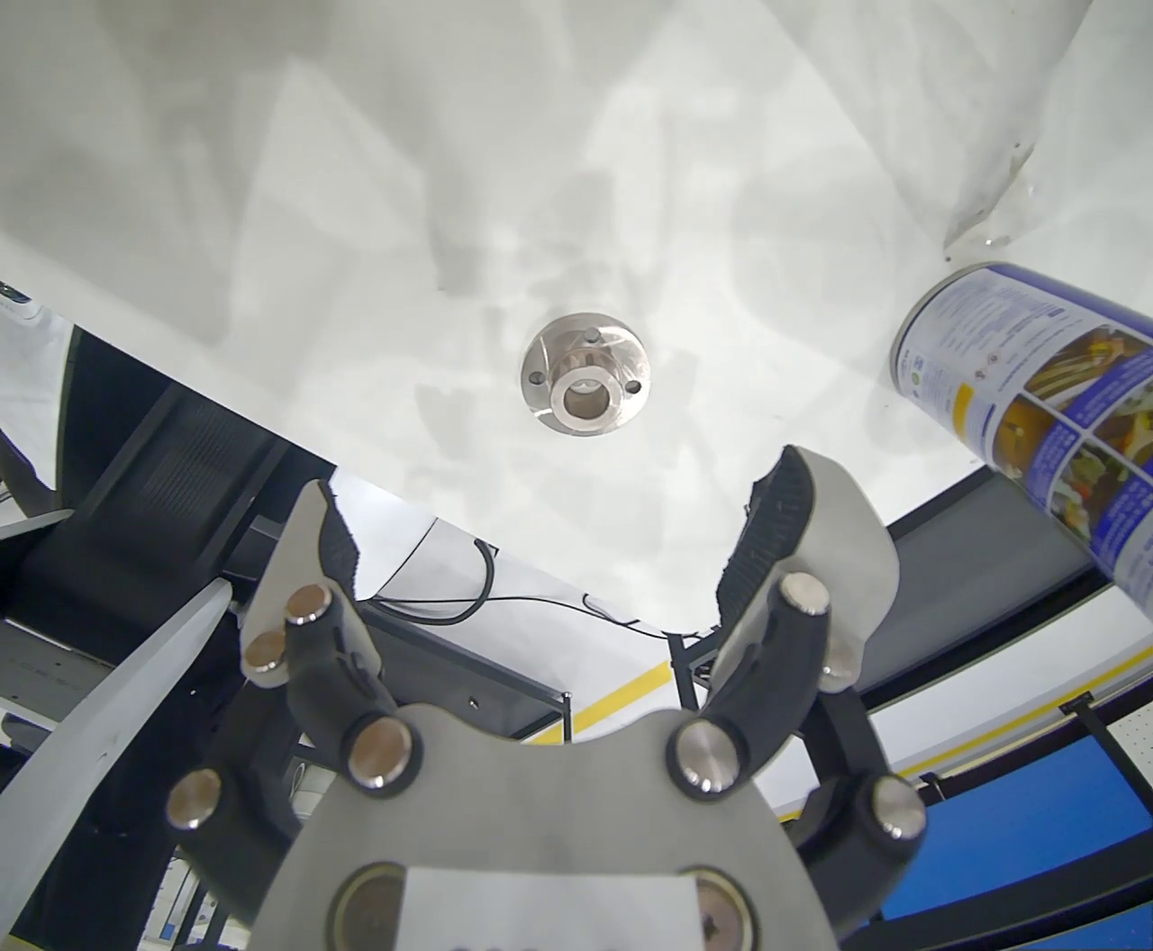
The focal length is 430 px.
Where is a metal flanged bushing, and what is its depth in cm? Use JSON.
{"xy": [586, 367], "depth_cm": 17.2}
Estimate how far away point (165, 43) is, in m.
0.123
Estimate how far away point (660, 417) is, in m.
0.204
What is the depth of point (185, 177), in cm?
14.8
